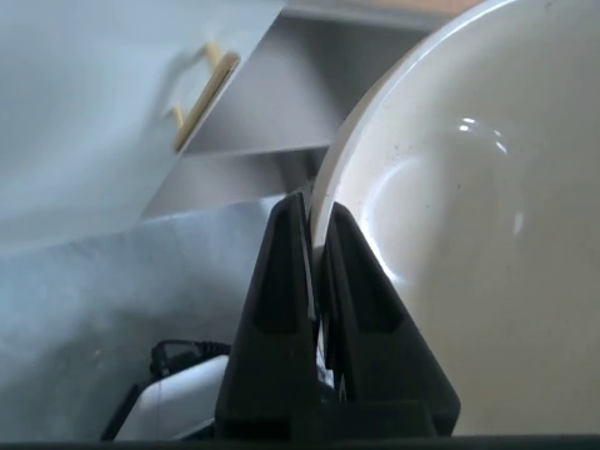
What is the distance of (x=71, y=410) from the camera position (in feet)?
2.443

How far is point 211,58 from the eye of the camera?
29.3cm

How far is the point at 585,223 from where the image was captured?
159 millimetres

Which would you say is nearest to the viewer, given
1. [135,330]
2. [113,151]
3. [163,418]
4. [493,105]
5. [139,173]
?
[493,105]

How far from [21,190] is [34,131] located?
14.3cm

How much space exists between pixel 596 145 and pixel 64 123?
13.41 inches

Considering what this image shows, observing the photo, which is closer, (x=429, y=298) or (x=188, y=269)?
(x=429, y=298)

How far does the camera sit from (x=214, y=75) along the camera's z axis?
0.990ft

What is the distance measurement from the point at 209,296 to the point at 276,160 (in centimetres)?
36.2

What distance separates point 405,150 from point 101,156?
35.2cm

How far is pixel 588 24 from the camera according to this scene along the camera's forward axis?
0.417 feet

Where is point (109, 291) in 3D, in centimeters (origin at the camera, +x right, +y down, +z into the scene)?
(-39.7, 13.9, 82.2)

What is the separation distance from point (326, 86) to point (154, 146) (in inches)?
16.22

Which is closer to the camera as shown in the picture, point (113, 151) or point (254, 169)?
point (113, 151)

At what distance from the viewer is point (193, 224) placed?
95.3 cm

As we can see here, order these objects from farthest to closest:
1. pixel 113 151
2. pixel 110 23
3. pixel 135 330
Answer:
pixel 135 330, pixel 113 151, pixel 110 23

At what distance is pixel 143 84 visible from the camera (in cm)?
29.6

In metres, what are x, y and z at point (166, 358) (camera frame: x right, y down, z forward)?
(-0.229, 0.229, 0.683)

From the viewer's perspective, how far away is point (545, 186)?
0.534 feet

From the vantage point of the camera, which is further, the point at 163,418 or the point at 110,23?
the point at 163,418

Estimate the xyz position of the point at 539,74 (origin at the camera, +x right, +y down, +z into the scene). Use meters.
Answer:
(0.081, -0.051, 0.141)

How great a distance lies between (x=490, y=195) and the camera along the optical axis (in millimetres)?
165

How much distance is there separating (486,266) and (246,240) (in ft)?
2.892
